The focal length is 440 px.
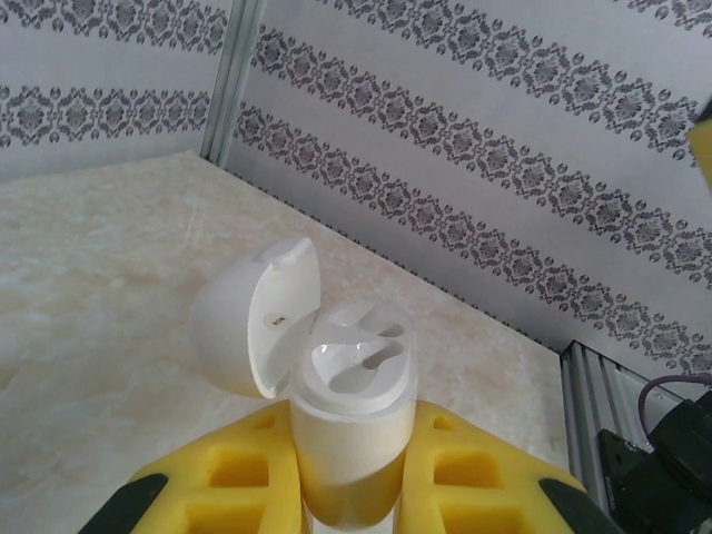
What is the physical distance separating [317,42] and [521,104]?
13.33 inches

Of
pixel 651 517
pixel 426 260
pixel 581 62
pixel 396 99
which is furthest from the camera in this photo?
pixel 426 260

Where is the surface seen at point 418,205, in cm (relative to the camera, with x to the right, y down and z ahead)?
(11.9, -11.0, 74.0)

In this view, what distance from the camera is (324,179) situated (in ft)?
2.589

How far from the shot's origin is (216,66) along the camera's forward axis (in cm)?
75.1

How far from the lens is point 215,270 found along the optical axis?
51.4cm

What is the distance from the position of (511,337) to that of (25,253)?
24.06 inches

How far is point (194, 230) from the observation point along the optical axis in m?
0.572

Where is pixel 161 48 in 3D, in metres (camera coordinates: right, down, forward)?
(-0.273, -0.325, 0.633)

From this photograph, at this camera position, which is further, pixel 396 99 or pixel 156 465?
pixel 396 99

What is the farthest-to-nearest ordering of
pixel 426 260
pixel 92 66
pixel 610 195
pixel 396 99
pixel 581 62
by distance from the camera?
pixel 426 260 > pixel 396 99 > pixel 610 195 > pixel 581 62 > pixel 92 66

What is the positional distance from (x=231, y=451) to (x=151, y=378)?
1.074 ft

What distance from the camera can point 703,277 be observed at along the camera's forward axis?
24.32 inches

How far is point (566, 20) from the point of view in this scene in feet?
1.895

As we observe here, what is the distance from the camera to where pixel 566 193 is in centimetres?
64.8

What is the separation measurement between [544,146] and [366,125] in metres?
0.279

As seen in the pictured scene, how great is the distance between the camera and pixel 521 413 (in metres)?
0.503

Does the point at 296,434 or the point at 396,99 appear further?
the point at 396,99

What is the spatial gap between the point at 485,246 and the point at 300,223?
30.5 cm

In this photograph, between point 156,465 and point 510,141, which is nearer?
point 156,465

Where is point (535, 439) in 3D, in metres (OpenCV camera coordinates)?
(0.203, 0.184, 0.472)

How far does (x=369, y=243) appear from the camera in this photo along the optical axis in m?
0.796

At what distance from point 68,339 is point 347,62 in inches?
22.55
